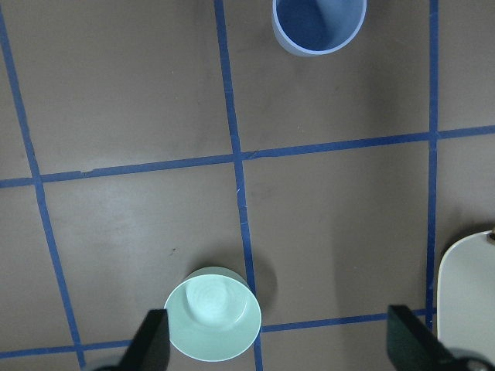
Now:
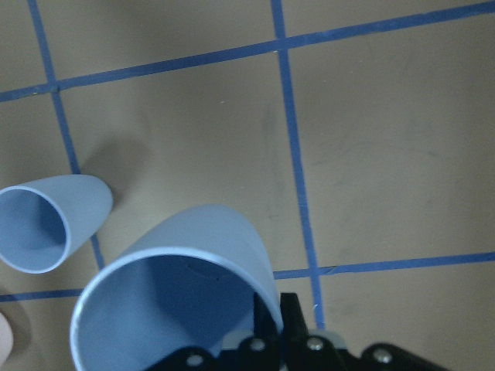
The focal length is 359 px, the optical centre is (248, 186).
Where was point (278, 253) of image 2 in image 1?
[205, 138]
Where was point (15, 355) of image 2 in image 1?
out of view
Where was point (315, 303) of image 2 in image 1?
[238, 187]
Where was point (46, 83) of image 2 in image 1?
out of view
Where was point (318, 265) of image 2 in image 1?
[241, 150]
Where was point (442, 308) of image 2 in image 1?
[346, 190]
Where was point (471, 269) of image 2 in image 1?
[369, 153]
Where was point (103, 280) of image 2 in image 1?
moved
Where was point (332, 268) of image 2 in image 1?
[254, 153]
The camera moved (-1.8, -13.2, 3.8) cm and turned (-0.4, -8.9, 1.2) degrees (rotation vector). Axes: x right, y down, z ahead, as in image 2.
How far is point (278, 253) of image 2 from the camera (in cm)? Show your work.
Same point in image 1: (205, 138)
Lens distortion: small
Without the rotation = (205, 138) rotated by (0.4, 8.9, -1.2) degrees = (260, 136)
Disparity in y = 136 - 253 = -117 px
Pixels from centre = 136 - 186 = -50 px
Depth = (focal length · move down - pixels from centre · move ahead) / disparity = (359 · (-13.2) - (-50) · 3.8) / (-117) = (-4738.8 - (-190)) / (-117) = -4548.8 / (-117) = 38.9 cm
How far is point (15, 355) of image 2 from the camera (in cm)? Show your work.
Same point in image 1: out of view, so can't triangulate
Depth ≈ 47.1 cm
